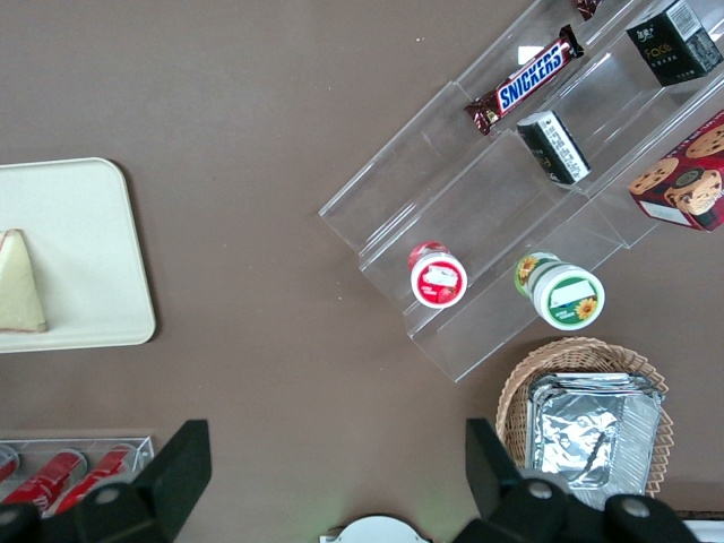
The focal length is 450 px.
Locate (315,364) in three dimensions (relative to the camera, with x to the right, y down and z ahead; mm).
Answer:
(-78, 141, 652)

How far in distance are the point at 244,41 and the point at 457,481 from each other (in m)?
0.69

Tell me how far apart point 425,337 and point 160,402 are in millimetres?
410

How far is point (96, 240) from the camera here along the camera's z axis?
23.97 inches

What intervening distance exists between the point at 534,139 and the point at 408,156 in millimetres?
172

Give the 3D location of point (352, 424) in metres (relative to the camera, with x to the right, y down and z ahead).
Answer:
(-0.025, 0.236, 0.676)

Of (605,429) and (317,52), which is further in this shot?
(605,429)

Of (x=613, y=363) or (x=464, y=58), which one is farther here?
(x=613, y=363)

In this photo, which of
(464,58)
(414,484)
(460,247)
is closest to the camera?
(464,58)

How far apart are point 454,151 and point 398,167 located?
0.07 meters

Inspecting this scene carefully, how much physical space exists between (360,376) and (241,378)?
0.575ft

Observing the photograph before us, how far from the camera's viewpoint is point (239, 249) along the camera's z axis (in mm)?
607

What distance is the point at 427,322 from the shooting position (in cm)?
58.4

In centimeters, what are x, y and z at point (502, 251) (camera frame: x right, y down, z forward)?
(17.8, -2.2, 59.8)

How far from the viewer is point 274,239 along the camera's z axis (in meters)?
0.60

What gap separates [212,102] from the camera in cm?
55.8

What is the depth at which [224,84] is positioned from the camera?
552 millimetres

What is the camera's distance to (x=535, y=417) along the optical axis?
599mm

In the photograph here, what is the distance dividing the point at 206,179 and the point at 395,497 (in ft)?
1.81

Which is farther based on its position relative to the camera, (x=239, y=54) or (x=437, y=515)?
(x=437, y=515)

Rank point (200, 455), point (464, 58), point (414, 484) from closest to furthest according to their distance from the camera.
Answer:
1. point (200, 455)
2. point (464, 58)
3. point (414, 484)

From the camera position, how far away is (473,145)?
1.853 ft

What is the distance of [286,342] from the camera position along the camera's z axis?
64.3cm
